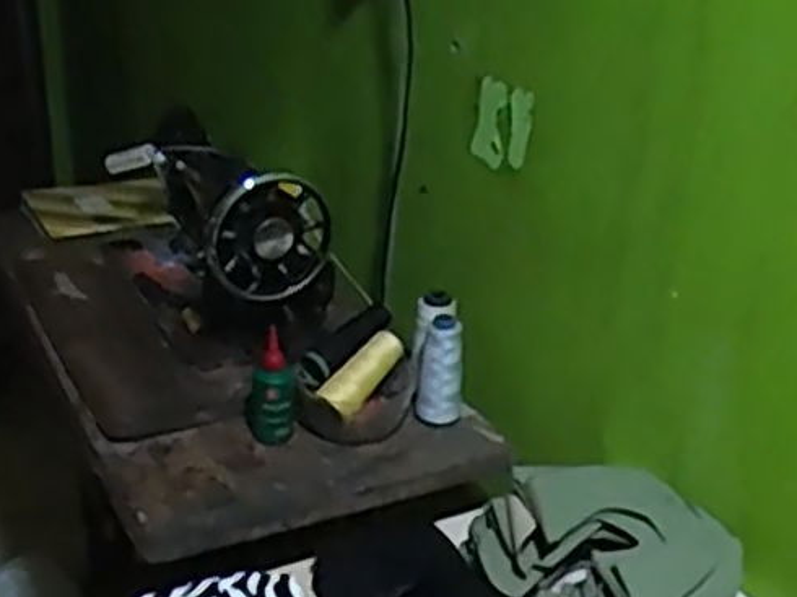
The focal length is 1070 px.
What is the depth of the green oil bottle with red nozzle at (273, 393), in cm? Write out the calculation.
Endpoints: (271, 325), (273, 445)
Physical span ≈ 11.9 cm
Apparent span = sqrt((273 - 271)^2 + (445 - 325)^2) = 120 px
Depth = focal length * physical span / apparent span = 1070 * 11.9 / 120 = 106.1 cm
